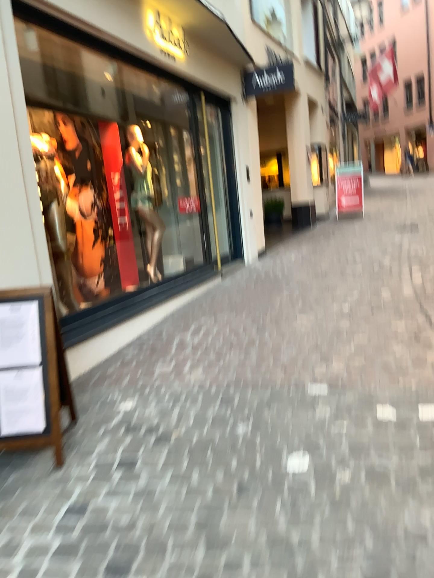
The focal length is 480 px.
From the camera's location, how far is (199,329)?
14.0 feet

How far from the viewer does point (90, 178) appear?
494 cm

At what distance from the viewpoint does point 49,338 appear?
90.0 inches

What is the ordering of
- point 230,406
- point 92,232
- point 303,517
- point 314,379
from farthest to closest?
point 92,232 → point 314,379 → point 230,406 → point 303,517

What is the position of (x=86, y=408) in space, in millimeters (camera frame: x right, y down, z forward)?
(-774, 751, 2873)

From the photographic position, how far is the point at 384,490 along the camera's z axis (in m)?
1.97

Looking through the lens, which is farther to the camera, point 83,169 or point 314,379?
point 83,169

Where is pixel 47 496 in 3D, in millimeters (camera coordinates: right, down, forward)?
(-719, 914, 2059)

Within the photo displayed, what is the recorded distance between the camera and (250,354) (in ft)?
11.8

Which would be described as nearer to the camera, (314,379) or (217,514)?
(217,514)

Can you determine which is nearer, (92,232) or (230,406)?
(230,406)

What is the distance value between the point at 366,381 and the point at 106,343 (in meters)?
1.98

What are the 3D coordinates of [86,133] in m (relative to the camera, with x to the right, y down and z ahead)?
(-1.33, -1.53, 4.94)

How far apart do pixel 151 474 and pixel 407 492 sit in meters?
1.08

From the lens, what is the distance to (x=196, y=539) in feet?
5.73

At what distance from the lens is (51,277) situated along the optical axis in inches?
161

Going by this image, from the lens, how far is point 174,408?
2.80 meters

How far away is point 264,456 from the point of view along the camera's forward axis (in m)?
2.25

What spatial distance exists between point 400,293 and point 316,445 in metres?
2.97

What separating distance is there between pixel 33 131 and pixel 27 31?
0.80 metres

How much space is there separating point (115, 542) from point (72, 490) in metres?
0.42

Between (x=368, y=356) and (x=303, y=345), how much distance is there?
508 millimetres

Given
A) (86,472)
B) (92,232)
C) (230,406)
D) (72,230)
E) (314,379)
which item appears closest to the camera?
(86,472)
